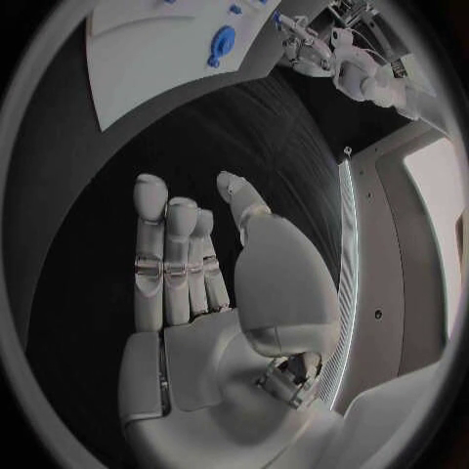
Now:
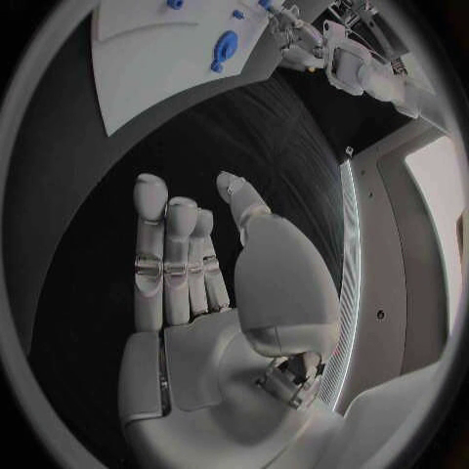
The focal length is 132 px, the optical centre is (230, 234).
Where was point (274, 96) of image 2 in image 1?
[273, 95]
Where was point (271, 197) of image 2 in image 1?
[269, 197]
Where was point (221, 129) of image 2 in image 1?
[219, 127]
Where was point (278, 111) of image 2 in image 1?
[278, 111]
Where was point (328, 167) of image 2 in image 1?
[327, 167]
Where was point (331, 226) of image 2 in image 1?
[330, 226]
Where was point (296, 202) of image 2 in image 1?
[295, 202]
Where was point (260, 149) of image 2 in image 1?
[259, 147]
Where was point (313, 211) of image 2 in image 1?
[311, 211]
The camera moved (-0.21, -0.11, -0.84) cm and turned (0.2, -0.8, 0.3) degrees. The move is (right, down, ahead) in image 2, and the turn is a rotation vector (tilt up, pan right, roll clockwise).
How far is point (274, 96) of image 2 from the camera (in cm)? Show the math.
Same point in image 1: (273, 95)
Lens distortion: too large to triangulate
Depth ≈ 133.6 cm
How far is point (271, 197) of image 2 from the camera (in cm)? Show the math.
Same point in image 1: (269, 197)
Lens distortion: too large to triangulate
Depth ≈ 90.5 cm
